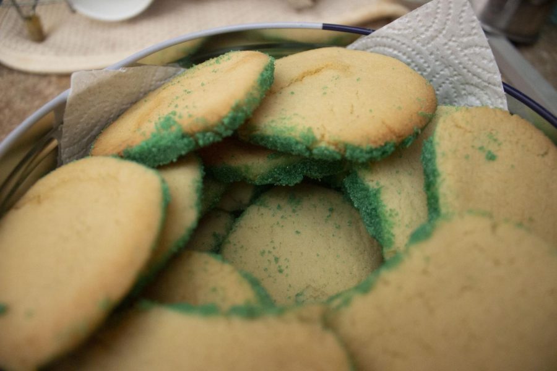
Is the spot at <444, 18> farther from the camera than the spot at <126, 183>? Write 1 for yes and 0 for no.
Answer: 1
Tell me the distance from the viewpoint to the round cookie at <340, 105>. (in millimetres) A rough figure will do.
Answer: 194
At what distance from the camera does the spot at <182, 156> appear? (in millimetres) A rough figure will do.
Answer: 188
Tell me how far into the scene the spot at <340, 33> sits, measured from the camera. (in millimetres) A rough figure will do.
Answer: 245
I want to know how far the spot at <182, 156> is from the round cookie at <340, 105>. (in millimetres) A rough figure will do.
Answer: 55
